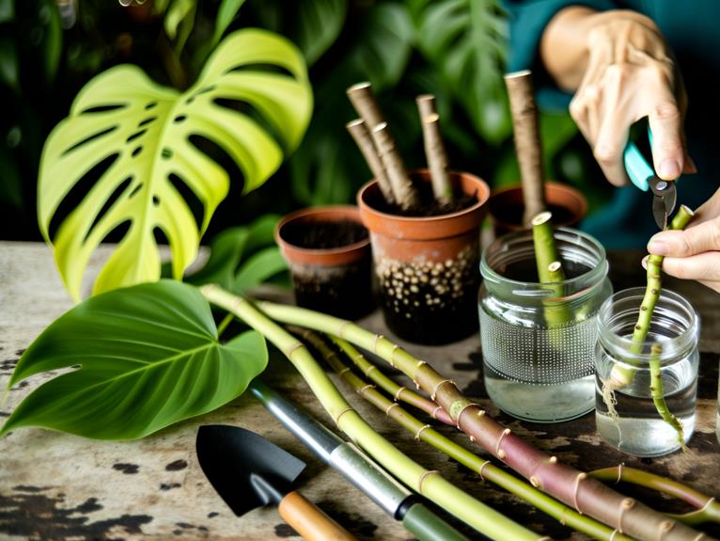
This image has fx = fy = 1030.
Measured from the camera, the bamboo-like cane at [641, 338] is 28.8 in away.
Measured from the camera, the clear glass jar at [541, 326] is 30.6 in away.
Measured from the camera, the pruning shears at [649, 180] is 30.2 in away.
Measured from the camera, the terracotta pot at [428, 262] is 33.2 in away.
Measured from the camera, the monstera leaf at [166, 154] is 38.0 in away.
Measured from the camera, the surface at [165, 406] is 30.7 in away.
